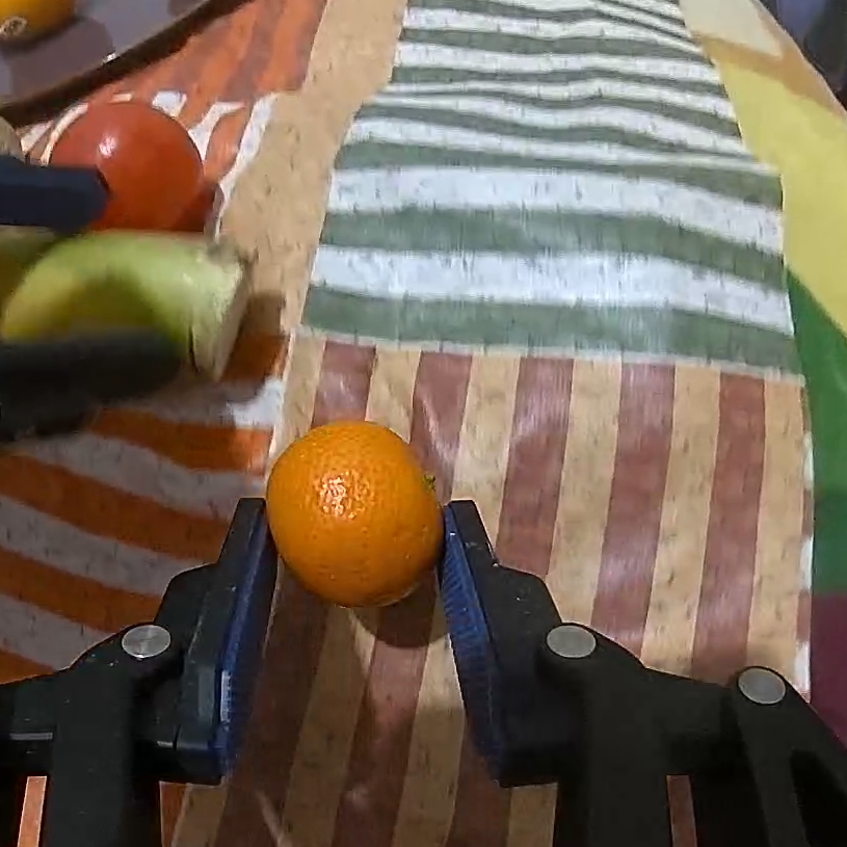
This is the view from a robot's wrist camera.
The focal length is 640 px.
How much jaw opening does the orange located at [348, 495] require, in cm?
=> 3 cm
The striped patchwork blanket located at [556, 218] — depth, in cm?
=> 15 cm
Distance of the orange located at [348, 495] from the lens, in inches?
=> 4 in
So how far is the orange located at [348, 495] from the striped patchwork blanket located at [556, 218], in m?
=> 0.09 m
